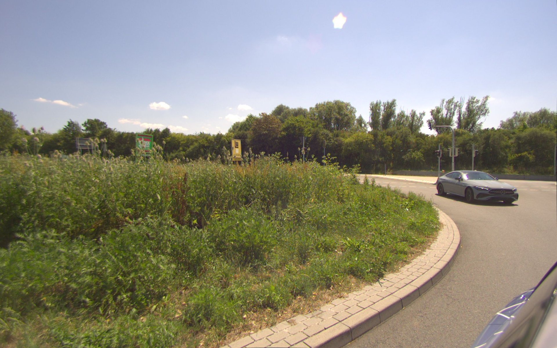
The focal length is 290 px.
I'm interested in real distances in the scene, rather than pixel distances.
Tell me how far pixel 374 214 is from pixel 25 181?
7.09 m

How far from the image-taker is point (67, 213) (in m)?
4.26

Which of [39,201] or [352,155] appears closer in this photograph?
[39,201]

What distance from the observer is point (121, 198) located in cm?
441

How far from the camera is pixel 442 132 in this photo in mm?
59224

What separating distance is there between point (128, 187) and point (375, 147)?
162ft

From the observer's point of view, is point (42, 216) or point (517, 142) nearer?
point (42, 216)

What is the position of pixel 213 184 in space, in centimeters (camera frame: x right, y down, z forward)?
(-125, 27, 592)

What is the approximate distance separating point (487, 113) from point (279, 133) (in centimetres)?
4096

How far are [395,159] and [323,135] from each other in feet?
44.0

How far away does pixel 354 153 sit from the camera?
51.0m

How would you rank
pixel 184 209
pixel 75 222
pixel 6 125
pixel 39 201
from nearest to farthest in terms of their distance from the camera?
pixel 39 201, pixel 75 222, pixel 184 209, pixel 6 125

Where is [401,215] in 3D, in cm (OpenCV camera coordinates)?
(365, 125, 830)

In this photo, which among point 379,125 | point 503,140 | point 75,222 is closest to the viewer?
point 75,222

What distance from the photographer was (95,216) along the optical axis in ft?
14.3

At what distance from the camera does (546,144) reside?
151 feet

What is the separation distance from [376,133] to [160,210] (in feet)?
166

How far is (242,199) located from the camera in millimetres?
6845

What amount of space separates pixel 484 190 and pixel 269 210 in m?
11.2

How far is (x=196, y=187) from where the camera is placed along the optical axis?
19.6 ft

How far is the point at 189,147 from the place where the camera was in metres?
61.4

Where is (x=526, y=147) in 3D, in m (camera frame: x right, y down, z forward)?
(41.44, -3.73, 47.39)

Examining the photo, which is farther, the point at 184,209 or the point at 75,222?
the point at 184,209
